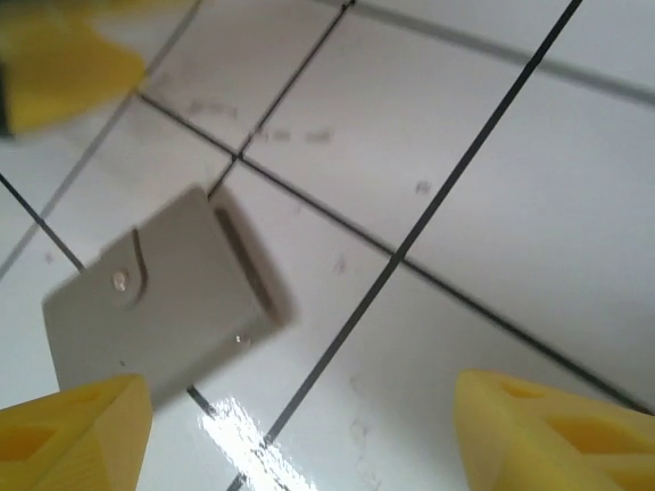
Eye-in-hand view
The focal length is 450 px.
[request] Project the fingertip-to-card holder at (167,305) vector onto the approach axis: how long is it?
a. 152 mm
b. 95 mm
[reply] b.
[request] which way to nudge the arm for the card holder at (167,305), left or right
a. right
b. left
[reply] b.
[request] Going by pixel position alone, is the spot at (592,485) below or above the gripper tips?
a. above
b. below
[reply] b.
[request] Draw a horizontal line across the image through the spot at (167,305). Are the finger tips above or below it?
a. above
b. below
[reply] b.
